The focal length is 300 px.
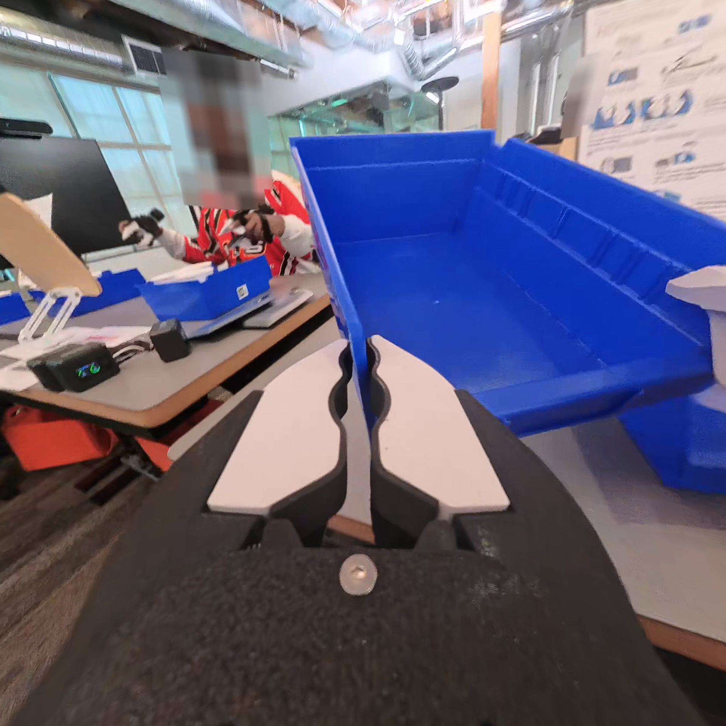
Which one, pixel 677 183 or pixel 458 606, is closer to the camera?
pixel 458 606

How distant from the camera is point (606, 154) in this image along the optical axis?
485mm

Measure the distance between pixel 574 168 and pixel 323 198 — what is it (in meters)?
0.223

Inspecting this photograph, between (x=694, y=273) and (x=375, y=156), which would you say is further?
(x=375, y=156)

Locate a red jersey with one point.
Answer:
(214, 221)

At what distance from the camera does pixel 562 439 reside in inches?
13.08

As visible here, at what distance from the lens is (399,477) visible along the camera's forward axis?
0.225 feet

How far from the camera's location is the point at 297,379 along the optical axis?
100mm

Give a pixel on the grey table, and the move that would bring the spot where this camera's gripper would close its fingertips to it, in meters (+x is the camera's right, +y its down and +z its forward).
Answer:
(648, 550), offset (0.217, 0.151, 0.087)

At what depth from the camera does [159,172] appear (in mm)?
4519

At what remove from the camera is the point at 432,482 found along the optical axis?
0.221ft

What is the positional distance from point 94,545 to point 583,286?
1.695m

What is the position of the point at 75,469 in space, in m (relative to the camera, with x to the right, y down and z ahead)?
(-1.491, 0.554, 1.579)

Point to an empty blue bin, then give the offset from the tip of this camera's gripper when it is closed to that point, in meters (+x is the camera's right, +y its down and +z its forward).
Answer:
[491, 294], offset (0.123, -0.055, 0.146)

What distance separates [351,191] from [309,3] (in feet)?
15.293

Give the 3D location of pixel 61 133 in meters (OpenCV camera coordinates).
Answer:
(-3.652, -2.774, 3.684)

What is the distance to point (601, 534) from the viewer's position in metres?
0.245

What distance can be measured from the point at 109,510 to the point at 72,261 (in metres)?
1.135

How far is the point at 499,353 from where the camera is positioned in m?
0.236

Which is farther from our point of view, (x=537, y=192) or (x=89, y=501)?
(x=89, y=501)
